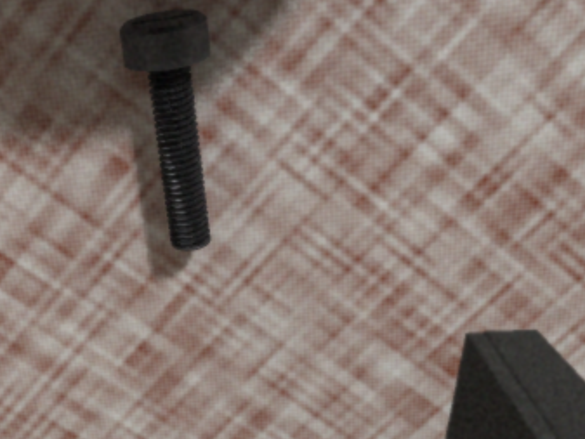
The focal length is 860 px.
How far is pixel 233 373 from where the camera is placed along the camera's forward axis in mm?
282

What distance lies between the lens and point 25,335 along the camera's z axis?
0.262 metres

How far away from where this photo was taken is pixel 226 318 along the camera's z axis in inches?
10.75

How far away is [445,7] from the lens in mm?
245

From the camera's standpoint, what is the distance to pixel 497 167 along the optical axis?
26.8cm

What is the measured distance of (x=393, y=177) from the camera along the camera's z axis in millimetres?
263

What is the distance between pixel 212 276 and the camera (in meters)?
0.266

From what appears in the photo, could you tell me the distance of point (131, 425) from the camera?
28.4 centimetres

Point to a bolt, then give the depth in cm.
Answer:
[167, 61], 21.3 cm
